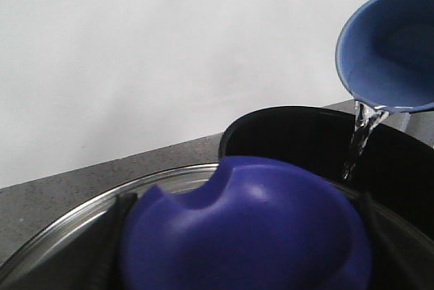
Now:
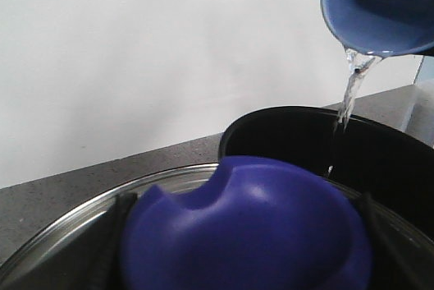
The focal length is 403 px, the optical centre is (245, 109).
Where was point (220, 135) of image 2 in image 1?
[220, 134]
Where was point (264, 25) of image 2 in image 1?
[265, 24]
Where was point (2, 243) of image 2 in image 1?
[1, 243]
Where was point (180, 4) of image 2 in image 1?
[181, 4]
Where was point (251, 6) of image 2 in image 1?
[251, 6]
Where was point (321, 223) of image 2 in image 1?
on the gripper
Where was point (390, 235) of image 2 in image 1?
on the gripper
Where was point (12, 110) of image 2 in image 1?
[12, 110]
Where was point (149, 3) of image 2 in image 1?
[150, 3]
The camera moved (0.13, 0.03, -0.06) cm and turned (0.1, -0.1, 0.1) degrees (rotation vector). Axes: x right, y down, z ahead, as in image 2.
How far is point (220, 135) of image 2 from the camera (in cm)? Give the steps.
Same point in image 1: (220, 134)
Lens distortion: small
Without the rotation = (220, 134) rotated by (-0.1, 0.1, -0.1) degrees = (221, 135)
Shift in x = 221 - 220 = 1 px, too small to triangulate
Estimated depth ≈ 54.2 cm
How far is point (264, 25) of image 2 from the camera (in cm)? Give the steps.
Same point in image 1: (265, 24)
Lens distortion: small
Without the rotation = (265, 24) rotated by (-0.1, 0.1, -0.1) degrees = (266, 25)
Shift in x = 266 - 264 = 2 px, too small to triangulate
Estimated depth ≈ 50.9 cm
